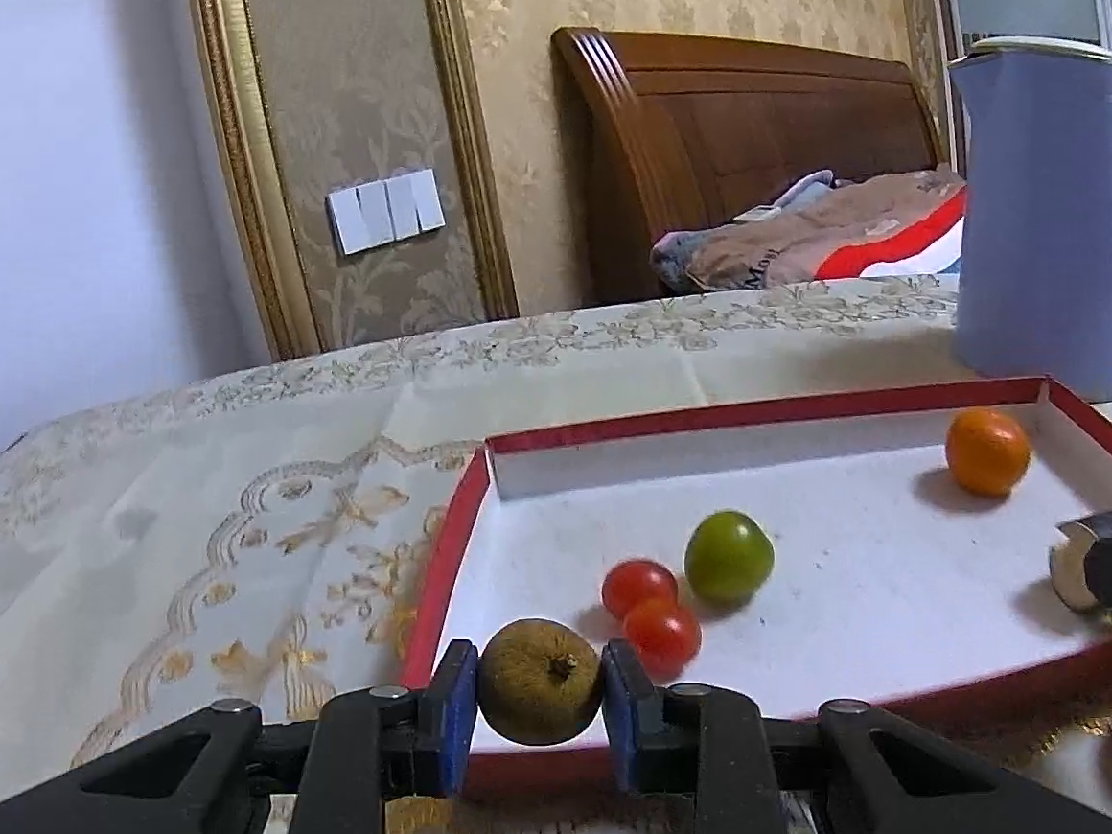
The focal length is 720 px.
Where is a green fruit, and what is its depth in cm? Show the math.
Position in the image: (729, 558)
Endpoints: (692, 532), (759, 589)
Span in the image = √((759 − 692)² + (589 − 532)²) = 88 px
Real span ≈ 3.4 cm
Distance = focal length × real span / span in the image = 720 × 3.4 / 88 = 27.8 cm
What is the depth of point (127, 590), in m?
0.350
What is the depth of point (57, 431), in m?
0.642
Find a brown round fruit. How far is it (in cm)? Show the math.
Position in the image: (542, 683)
Endpoints: (540, 618), (540, 746)
Span in the image = 746 − 618 = 128 px
Real span ≈ 2.6 cm
Distance = focal length × real span / span in the image = 720 × 2.6 / 128 = 14.6 cm
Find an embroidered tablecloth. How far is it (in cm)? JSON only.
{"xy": [67, 567], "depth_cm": 38.0}
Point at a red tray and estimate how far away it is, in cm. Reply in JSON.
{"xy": [451, 558], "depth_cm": 28.7}
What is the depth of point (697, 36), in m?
1.292
